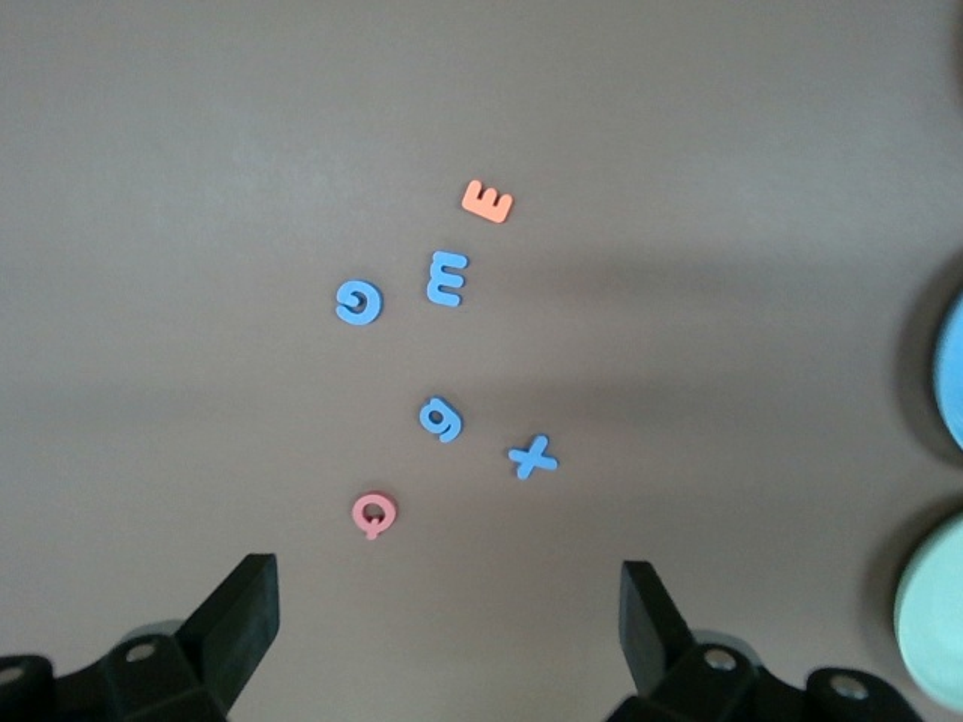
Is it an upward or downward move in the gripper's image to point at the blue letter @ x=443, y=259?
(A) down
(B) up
(B)
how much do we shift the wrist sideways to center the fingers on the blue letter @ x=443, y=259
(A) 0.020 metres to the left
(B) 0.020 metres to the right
(A)
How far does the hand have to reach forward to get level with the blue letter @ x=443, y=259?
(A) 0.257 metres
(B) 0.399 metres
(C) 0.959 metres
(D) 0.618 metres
(A)
